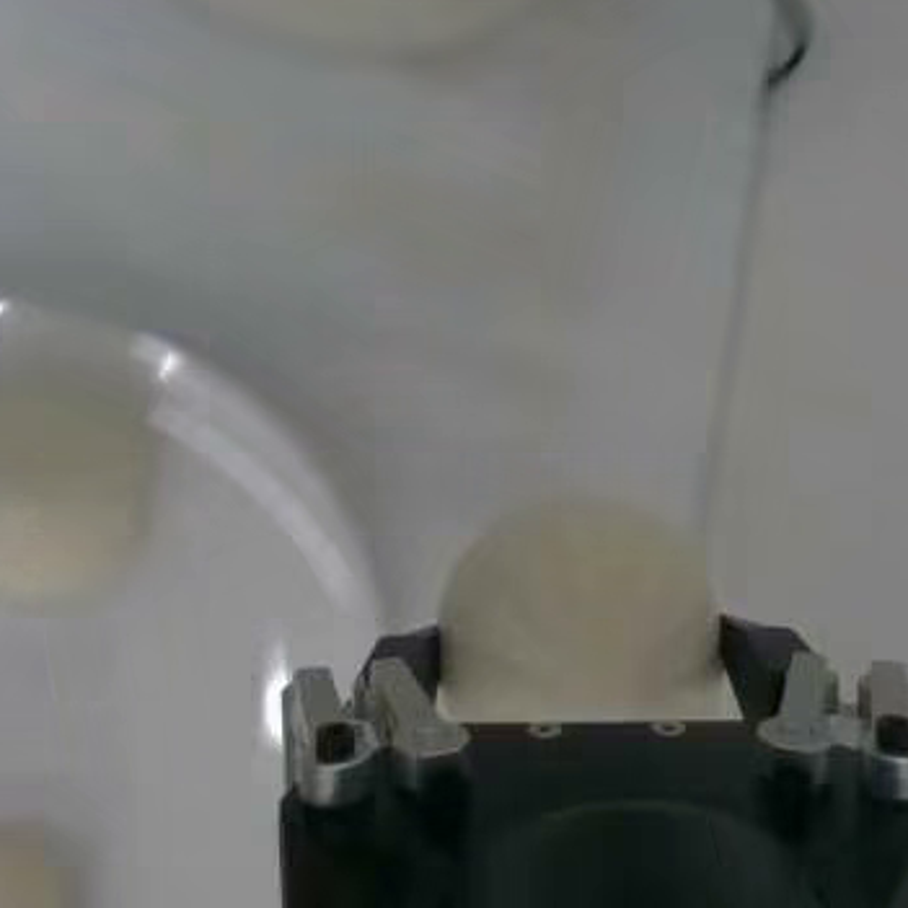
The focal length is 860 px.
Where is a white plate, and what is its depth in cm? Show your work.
Pixel: (89, 720)
Endpoints: (45, 314), (45, 818)
Apparent span = 818 - 314 = 504 px
True span ≈ 19.8 cm
Depth = focal length · true span / apparent span = 860 · 19.8 / 504 = 33.8 cm
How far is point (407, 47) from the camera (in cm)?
40.9
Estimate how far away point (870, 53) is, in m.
0.556
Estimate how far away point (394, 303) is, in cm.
40.5
